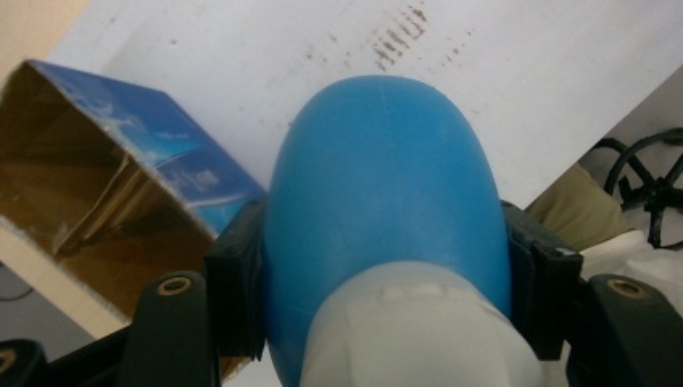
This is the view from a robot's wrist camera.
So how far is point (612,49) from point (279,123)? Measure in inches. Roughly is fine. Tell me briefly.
distance from point (612,49) to point (279,123) is roughly 15 inches
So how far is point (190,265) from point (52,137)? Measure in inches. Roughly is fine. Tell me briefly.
distance from point (190,265) to point (52,137) is roughly 7 inches
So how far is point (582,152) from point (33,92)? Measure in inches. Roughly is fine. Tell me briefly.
distance from point (582,152) to point (33,92) is roughly 20 inches
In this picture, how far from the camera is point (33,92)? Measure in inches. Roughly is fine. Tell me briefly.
Measured from the camera, point (33,92) is 10 inches away.
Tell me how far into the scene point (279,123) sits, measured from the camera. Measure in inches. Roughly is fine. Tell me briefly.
Looking through the camera, point (279,123) is about 15 inches away.
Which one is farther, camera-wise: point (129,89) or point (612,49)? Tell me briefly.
Comparing point (612,49) and point (129,89), the more distant object is point (612,49).
